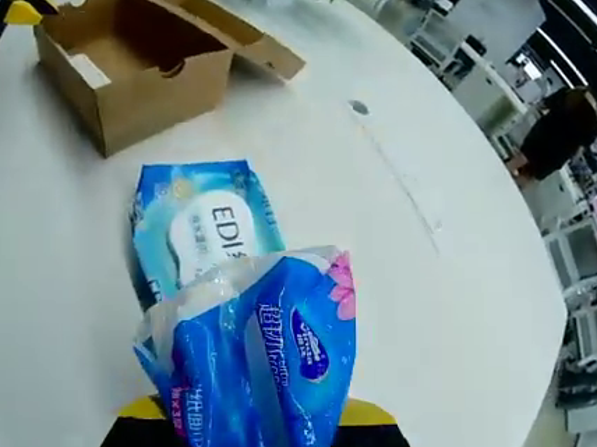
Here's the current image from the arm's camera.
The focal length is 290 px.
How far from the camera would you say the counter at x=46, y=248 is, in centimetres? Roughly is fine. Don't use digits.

Nineteen centimetres

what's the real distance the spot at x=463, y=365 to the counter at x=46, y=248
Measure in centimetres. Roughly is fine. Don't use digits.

Forty-nine centimetres

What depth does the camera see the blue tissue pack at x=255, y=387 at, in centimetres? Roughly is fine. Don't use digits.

Seven centimetres

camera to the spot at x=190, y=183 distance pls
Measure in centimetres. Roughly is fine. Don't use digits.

Twenty-three centimetres

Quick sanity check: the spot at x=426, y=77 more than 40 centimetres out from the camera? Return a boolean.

True

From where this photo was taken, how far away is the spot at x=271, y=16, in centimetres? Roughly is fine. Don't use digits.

Fifty-eight centimetres

